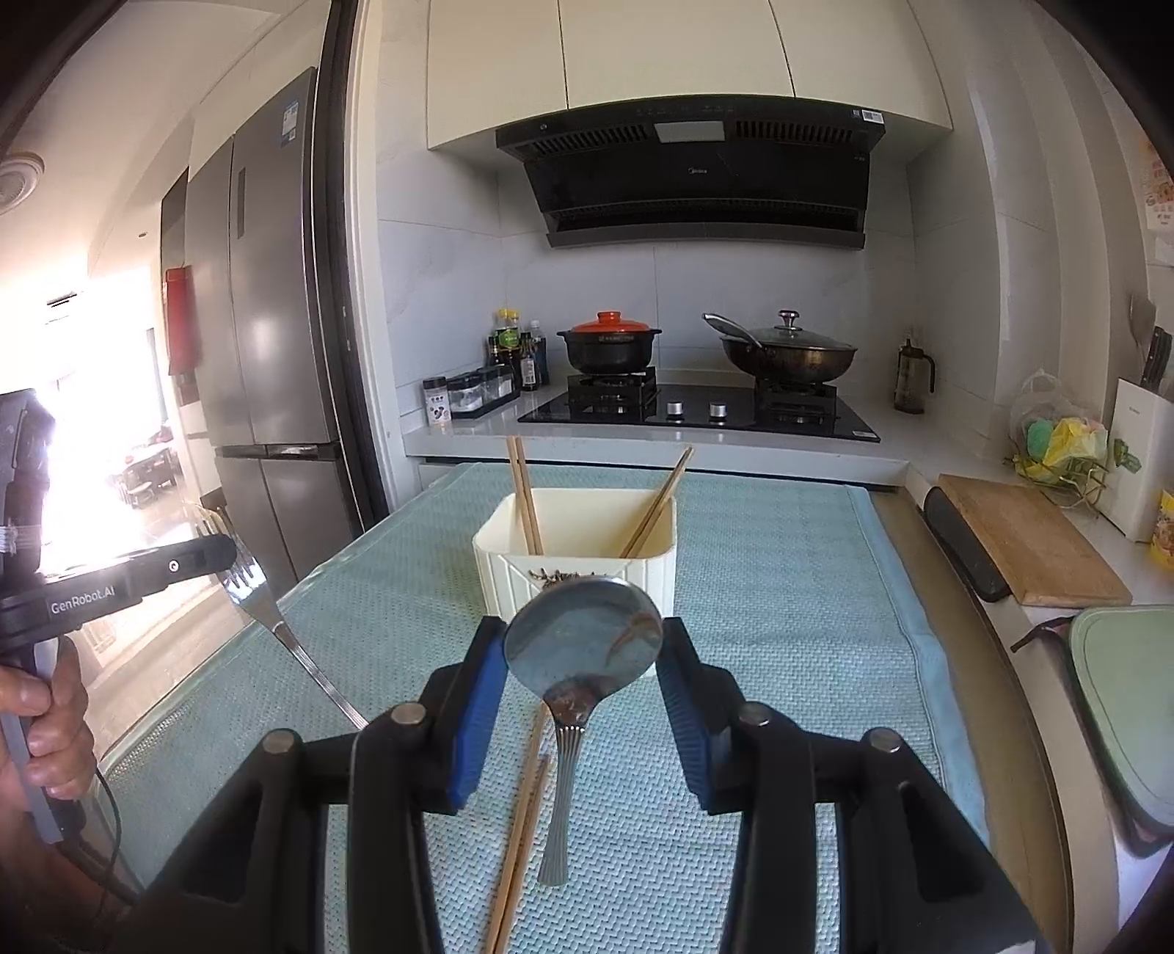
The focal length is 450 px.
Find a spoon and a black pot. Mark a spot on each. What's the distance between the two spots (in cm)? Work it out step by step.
Spoon: at (585, 637), depth ≈ 11.1 cm
Black pot: at (593, 352), depth ≈ 97.4 cm
Difference in the image plane ≈ 38.3 cm
Depth difference = 97.4 - 11.1 = 86.3 cm
Distance = √(difference in the image plane² + depth difference²) = √(38.3² + 86.3²) = 94.4 cm
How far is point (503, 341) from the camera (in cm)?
120.7
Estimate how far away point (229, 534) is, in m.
0.173
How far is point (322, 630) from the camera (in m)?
0.440
